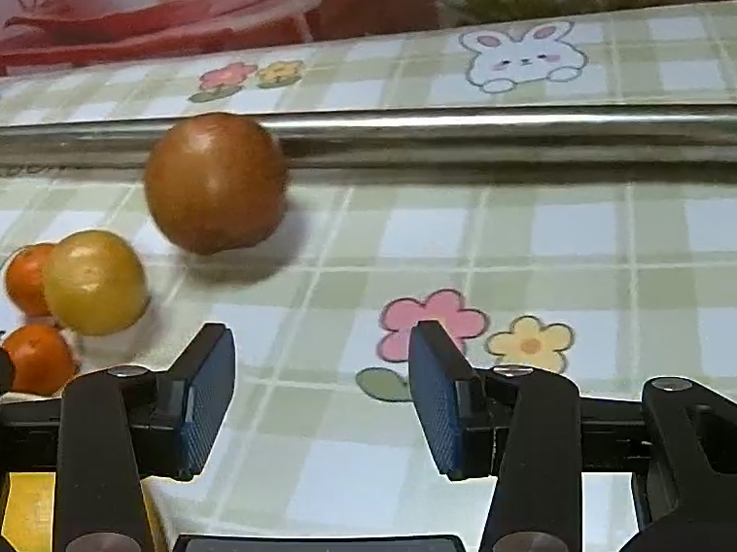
- If I pad the canvas so the large yellow fruit at 95,280 ends up centred, which side needs the extra padding, right or left?
- Left
- If the image were flipped top-to-bottom, would the brown round fruit at 214,179 lie to the right or left of the large yellow fruit at 95,280?
- Right
